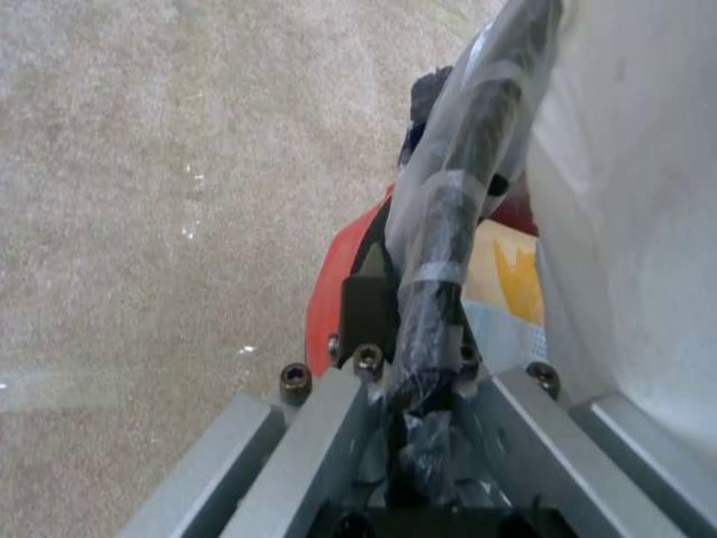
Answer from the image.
Work out how far the spot at pixel (102, 237) is from the camera's viewpoint.
A) 36.5 cm B) 52.2 cm
=> A
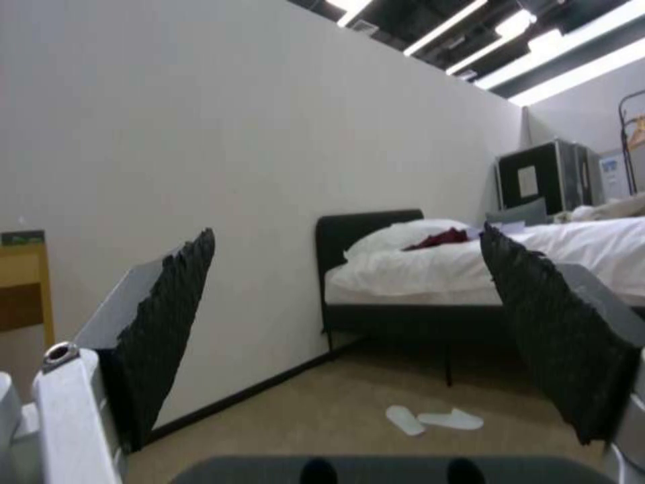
Work out how far the spot at pixel (215, 295) is from the camera's viewpoint.
A) 360.2 cm B) 190.4 cm
=> B
